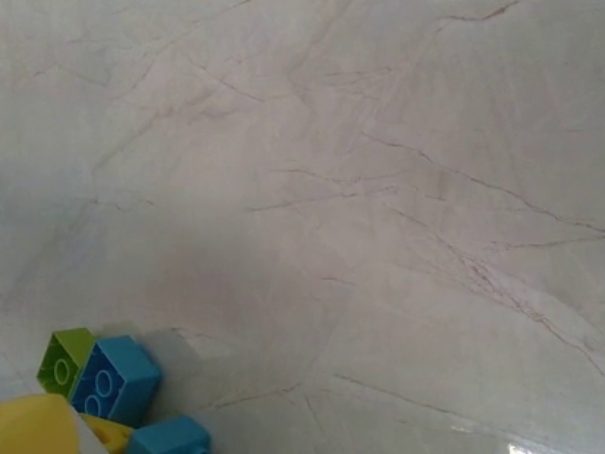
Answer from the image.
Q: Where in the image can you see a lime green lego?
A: <66, 358>
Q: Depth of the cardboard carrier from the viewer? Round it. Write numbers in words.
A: No cardboard carrier in view.
